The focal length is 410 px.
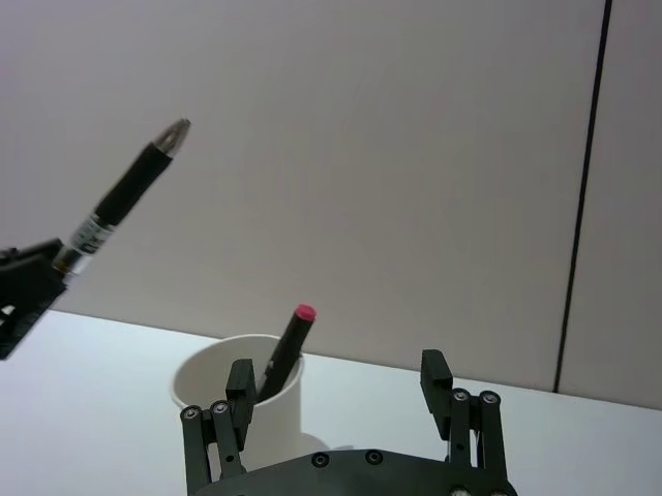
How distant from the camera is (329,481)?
0.098 meters

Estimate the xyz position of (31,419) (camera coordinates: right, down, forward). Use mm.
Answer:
(-308, 178, 420)

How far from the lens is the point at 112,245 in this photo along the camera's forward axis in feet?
1.805

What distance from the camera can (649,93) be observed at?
281 mm

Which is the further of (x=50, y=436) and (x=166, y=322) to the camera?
(x=166, y=322)

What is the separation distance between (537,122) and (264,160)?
251 mm

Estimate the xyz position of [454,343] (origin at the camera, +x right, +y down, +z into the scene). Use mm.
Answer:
(128, 97, 411)

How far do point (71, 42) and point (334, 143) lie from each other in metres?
0.328

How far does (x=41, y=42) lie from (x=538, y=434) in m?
0.663

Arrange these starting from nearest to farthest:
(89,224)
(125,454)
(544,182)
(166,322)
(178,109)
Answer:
1. (89,224)
2. (544,182)
3. (125,454)
4. (178,109)
5. (166,322)

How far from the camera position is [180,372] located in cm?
28.7

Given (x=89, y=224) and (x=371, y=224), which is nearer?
(x=89, y=224)

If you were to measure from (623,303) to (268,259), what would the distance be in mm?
339

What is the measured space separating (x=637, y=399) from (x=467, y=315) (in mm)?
162

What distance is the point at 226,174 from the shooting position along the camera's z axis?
441 millimetres

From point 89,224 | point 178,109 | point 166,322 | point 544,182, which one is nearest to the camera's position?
point 89,224

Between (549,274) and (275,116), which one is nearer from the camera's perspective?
(549,274)

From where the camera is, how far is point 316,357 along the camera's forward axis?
1.575 ft

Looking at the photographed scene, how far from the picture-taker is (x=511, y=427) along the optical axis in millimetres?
364

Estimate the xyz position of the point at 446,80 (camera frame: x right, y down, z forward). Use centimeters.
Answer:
(9.6, -13.6, 32.7)

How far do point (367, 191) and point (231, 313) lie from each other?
245 mm

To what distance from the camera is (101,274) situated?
0.580 metres

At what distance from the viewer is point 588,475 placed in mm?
320
